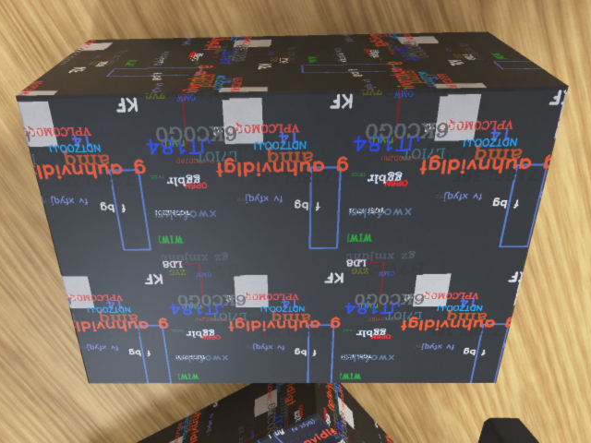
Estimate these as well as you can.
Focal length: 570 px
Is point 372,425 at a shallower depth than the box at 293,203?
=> No
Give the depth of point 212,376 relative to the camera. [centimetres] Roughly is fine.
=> 19 cm
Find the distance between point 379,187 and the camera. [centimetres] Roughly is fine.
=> 15 cm
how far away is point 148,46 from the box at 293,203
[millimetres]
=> 76 mm
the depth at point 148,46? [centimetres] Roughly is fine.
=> 18 cm
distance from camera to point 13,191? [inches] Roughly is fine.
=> 9 in
